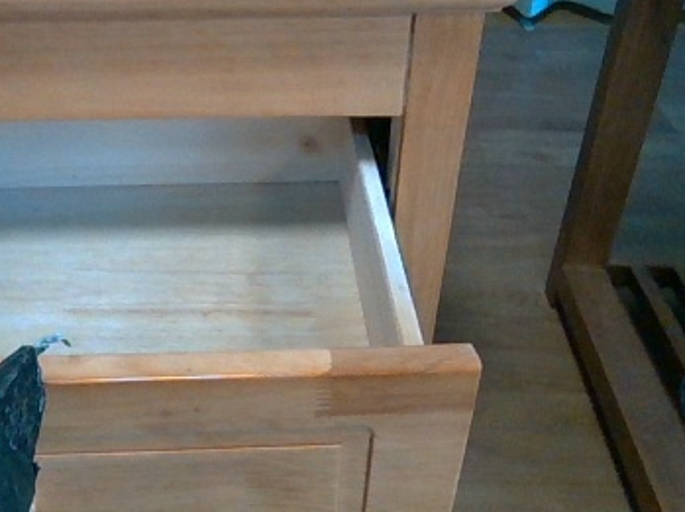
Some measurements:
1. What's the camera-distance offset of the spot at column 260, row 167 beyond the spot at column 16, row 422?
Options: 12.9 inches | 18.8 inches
18.8 inches
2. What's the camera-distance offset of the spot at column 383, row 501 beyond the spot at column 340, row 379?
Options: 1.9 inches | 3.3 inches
1.9 inches
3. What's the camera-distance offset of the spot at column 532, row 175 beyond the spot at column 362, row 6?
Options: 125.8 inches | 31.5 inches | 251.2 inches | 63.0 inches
31.5 inches
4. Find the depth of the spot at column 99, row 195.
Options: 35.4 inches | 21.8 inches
21.8 inches
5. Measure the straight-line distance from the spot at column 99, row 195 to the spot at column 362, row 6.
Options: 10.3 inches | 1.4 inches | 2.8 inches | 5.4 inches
10.3 inches
